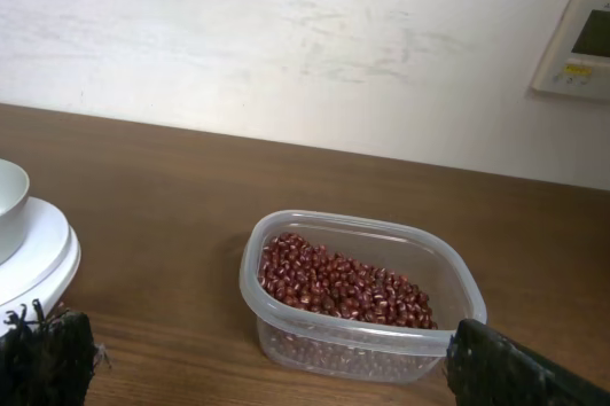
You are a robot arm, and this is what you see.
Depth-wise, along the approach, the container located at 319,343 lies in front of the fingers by 10 cm.
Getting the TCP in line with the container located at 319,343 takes 3 cm to the right and 11 cm down.
